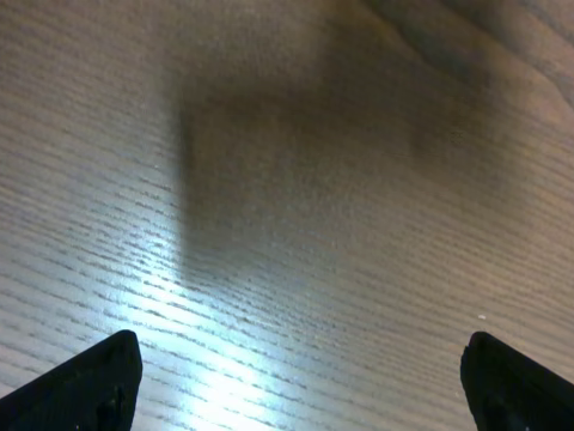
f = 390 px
In camera coordinates, the point at (291, 117) has a depth of 14.3 centimeters.
Comparing how far the point at (425, 66) and the point at (346, 402) are from the camera, the nearer is the point at (425, 66).
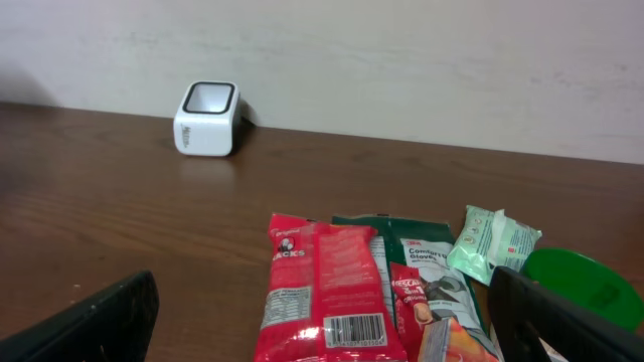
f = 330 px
In camera coordinates, the point at (312, 337) has a depth of 23.3 centimeters.
Comparing how far the point at (233, 307) and the point at (532, 88) are from the camera, the nearer is the point at (233, 307).
